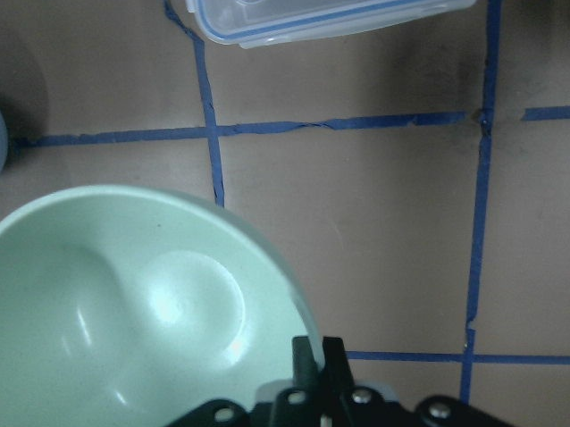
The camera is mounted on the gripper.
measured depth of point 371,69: 339 mm
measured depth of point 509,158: 346 mm
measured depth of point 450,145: 349 mm
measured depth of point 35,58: 381 mm
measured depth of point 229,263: 196 mm
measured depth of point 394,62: 335 mm
